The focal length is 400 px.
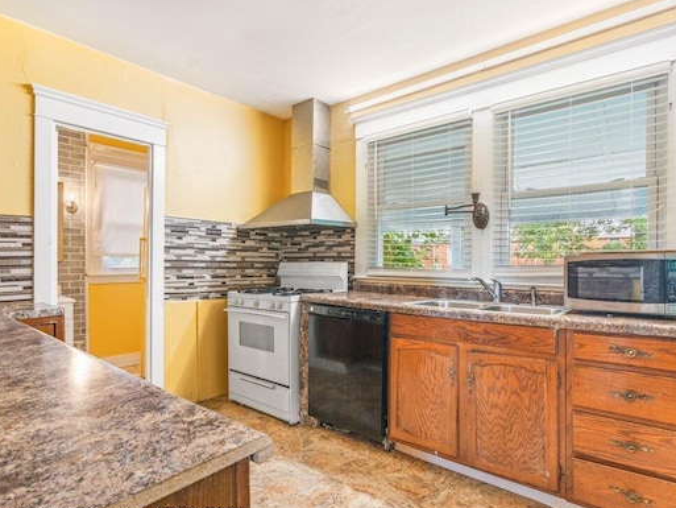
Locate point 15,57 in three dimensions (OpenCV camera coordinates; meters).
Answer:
(-1.86, -1.13, 2.30)

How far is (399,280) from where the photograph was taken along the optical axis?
10.0 ft

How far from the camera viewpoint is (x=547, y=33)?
244 cm

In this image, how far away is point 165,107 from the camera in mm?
3007

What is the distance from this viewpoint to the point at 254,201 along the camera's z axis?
3.62m

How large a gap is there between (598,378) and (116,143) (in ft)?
14.8

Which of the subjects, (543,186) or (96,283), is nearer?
(543,186)

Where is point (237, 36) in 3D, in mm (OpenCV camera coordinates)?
(-609, -1319, 2448)

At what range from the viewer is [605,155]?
2275 mm

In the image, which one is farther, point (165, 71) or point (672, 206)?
point (165, 71)

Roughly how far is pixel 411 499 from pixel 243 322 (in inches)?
67.1

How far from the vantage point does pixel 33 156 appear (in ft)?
7.74

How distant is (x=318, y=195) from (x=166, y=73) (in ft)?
4.67

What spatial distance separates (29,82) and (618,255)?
3.29 m

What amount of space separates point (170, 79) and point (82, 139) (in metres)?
1.54

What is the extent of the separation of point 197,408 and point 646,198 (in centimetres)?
243

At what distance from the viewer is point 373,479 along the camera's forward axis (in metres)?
2.12

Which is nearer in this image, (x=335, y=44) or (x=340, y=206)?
(x=335, y=44)

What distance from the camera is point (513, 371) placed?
76.5 inches

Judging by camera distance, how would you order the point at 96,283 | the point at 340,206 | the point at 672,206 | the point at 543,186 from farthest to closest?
the point at 96,283, the point at 340,206, the point at 543,186, the point at 672,206

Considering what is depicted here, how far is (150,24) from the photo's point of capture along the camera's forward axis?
7.62ft

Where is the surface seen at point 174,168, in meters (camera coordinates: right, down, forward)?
(-1.25, -0.66, 3.07)

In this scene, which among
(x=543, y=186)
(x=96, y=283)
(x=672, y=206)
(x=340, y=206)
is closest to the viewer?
(x=672, y=206)
